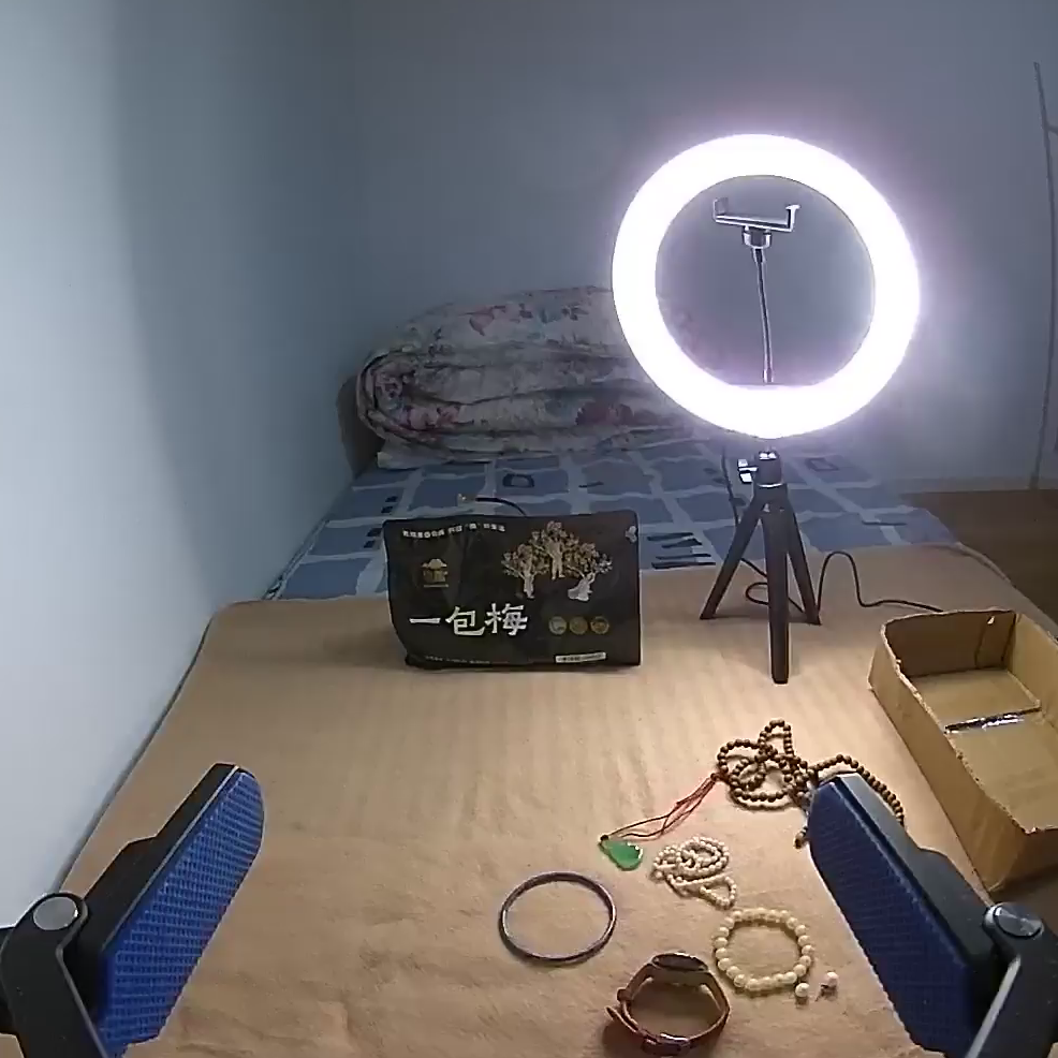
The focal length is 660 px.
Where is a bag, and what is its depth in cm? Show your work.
Location: (482, 590)
Opposite edges: (389, 590), (639, 588)
Size in the image = √((639 − 389)² + (590 − 588)²) = 250 px
Physical size ≈ 23.3 cm
Distance = focal length × physical size / size in the image = 660 × 23.3 / 250 = 61.5 cm
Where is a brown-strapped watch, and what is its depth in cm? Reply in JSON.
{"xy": [673, 968], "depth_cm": 30.9}
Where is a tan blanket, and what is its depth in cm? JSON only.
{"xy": [356, 997], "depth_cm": 32.1}
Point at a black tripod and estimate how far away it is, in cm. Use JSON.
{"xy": [768, 508], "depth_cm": 56.6}
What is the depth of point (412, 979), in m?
0.334
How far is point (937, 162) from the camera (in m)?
1.390
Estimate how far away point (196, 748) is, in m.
0.532
